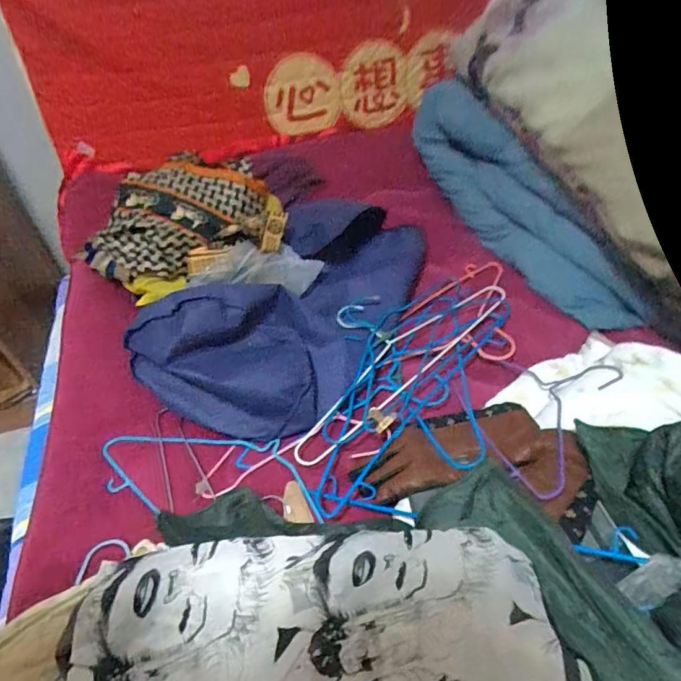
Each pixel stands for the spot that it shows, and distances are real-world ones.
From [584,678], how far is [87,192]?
1346mm

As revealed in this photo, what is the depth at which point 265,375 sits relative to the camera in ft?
2.398

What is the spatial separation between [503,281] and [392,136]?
567 millimetres

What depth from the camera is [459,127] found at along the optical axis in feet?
3.376

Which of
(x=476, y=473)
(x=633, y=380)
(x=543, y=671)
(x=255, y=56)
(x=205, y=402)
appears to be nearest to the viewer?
(x=543, y=671)

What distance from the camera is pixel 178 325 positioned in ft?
2.413

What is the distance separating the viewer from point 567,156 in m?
0.759

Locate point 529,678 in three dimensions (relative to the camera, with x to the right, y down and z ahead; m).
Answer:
(0.133, 0.239, 0.348)

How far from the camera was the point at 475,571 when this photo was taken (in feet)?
1.413

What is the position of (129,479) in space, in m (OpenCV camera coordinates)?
(-0.307, 0.202, 0.714)

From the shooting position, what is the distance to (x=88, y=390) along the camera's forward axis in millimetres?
832

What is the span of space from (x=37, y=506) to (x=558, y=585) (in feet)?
2.124

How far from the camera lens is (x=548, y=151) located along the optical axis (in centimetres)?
78.0

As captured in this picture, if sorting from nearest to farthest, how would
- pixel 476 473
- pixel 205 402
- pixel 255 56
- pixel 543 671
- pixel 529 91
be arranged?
pixel 543 671
pixel 476 473
pixel 205 402
pixel 529 91
pixel 255 56

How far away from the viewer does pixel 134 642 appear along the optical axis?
0.445 meters

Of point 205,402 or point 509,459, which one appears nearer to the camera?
point 509,459

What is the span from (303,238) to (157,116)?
65.5 cm

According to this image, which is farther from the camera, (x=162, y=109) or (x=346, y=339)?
(x=162, y=109)

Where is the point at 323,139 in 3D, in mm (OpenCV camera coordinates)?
(-44, -514, 1261)

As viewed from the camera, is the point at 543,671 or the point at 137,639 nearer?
the point at 543,671

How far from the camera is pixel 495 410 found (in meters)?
0.687

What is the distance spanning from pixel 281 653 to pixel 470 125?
0.965 metres

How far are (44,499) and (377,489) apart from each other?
456 mm
